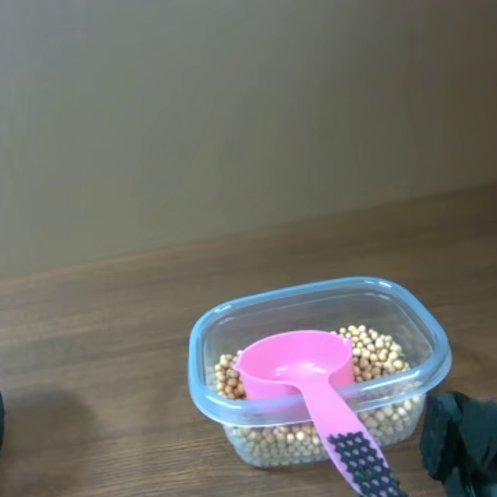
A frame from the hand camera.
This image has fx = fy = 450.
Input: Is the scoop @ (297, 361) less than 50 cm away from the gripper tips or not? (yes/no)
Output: yes
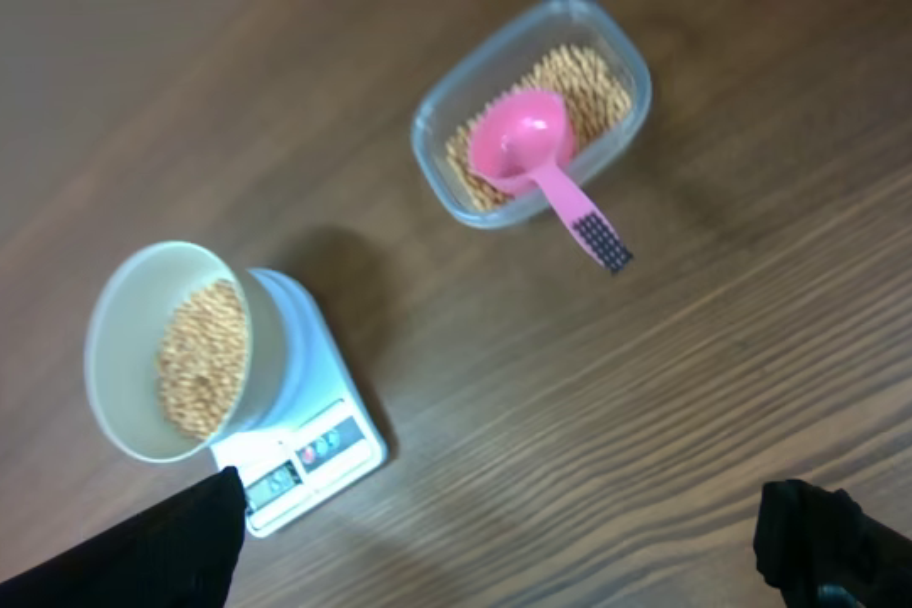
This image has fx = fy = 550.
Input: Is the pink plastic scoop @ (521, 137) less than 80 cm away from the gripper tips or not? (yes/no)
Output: yes
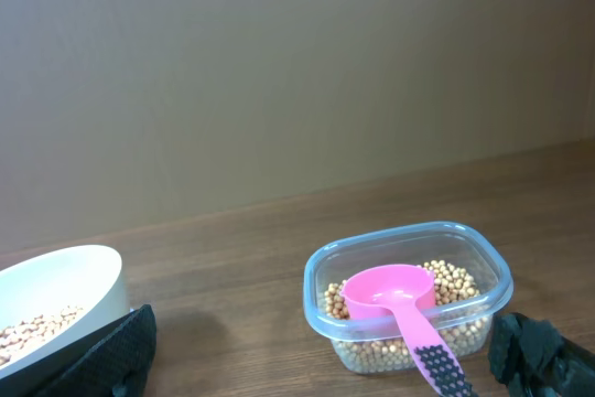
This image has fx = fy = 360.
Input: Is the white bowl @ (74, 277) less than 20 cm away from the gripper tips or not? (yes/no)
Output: no
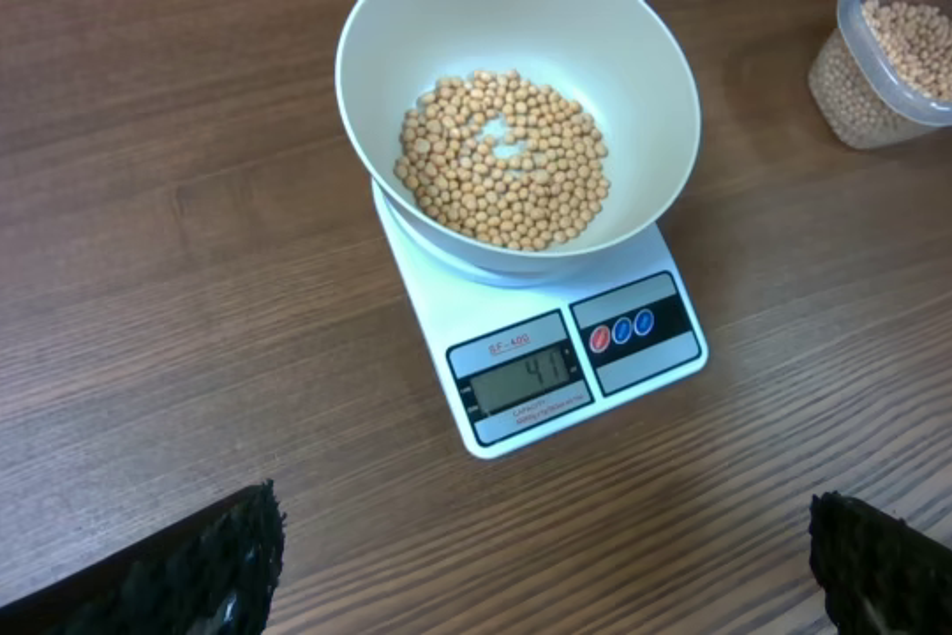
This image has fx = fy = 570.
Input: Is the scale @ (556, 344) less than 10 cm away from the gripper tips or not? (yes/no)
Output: no
